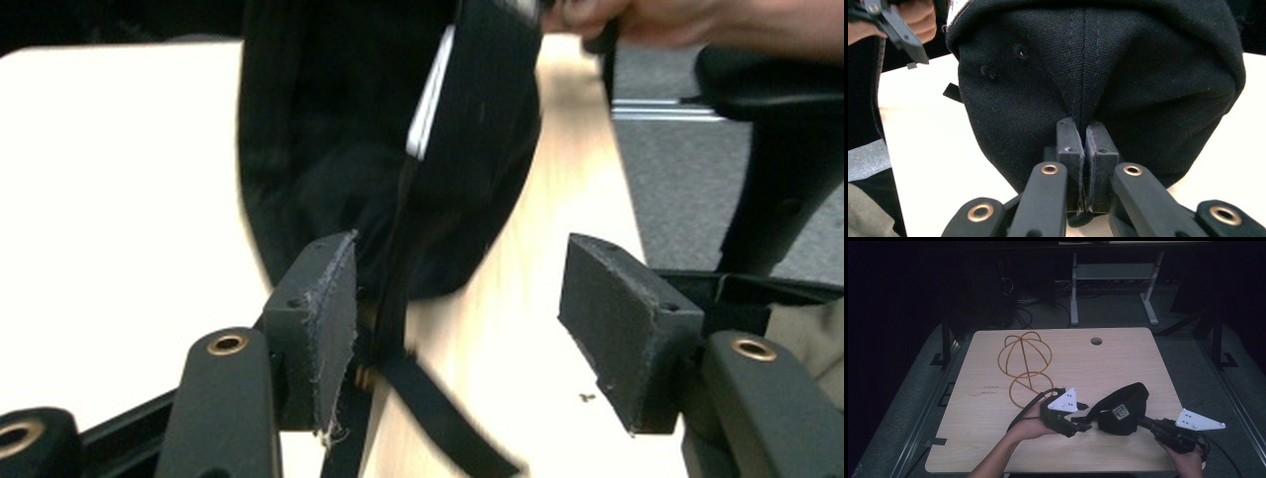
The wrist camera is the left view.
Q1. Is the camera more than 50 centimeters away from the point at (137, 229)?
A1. no

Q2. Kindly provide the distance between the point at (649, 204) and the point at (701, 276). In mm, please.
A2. ~721 millimeters

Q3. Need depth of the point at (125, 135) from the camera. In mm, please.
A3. ~355 millimeters

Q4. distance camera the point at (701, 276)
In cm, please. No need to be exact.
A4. ~44 centimeters

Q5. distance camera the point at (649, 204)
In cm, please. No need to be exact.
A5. ~109 centimeters

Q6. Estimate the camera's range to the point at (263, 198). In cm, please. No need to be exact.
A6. ~22 centimeters

